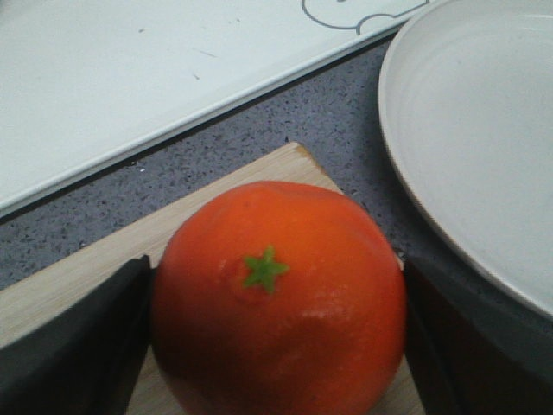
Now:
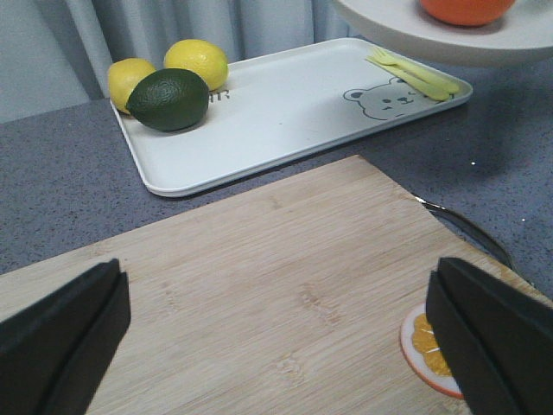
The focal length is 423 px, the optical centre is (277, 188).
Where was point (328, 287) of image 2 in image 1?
out of view
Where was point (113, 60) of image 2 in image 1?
out of view
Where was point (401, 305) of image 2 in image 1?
out of view
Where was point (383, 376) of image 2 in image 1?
out of view
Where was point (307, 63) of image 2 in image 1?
out of view
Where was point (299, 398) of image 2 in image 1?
out of view
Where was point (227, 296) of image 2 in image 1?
out of view
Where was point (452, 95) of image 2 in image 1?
out of view
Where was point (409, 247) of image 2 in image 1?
out of view
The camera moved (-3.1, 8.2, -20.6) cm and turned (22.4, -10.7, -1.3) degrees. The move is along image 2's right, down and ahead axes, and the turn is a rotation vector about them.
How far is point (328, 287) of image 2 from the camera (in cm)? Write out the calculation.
In image 1: out of view, so can't triangulate
Estimated depth ≈ 26.5 cm
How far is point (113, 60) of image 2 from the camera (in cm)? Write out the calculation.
In image 1: out of view, so can't triangulate
Estimated depth ≈ 58.2 cm
